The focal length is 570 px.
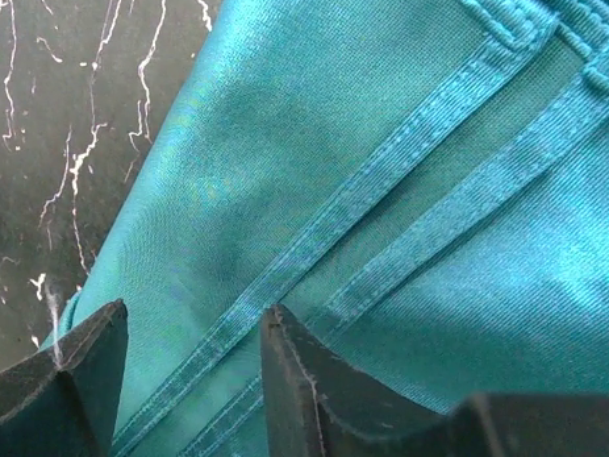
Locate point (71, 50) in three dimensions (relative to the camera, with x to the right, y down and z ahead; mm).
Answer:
(-76, -58, 179)

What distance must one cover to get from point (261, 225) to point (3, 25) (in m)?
0.13

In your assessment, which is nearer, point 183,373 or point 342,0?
point 342,0

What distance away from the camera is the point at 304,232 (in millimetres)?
145

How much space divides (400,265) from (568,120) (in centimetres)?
4.6

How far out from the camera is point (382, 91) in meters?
0.13

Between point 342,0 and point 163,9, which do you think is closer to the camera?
point 342,0

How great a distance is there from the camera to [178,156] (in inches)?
5.83

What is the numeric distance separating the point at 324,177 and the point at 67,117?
10.4cm

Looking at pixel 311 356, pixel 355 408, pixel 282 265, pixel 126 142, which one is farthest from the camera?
pixel 126 142

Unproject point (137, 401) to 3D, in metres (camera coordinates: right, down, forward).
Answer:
(-0.060, 0.062, 0.197)

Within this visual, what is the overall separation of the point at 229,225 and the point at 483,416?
0.399 feet

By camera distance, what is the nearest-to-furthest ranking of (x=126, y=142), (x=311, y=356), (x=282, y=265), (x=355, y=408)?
(x=355, y=408) < (x=311, y=356) < (x=282, y=265) < (x=126, y=142)

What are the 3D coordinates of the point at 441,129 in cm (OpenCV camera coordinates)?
(2.8, -2.0, 12.4)

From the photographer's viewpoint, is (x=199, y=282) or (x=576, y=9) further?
(x=199, y=282)

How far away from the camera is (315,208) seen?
0.14 m

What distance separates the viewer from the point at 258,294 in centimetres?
15.8

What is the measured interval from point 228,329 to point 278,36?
84mm

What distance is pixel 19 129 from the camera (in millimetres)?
205

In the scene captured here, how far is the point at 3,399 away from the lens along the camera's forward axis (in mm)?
75

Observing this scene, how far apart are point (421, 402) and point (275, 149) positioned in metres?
0.07

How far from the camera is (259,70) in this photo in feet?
0.43

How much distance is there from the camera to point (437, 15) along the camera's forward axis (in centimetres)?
11.7
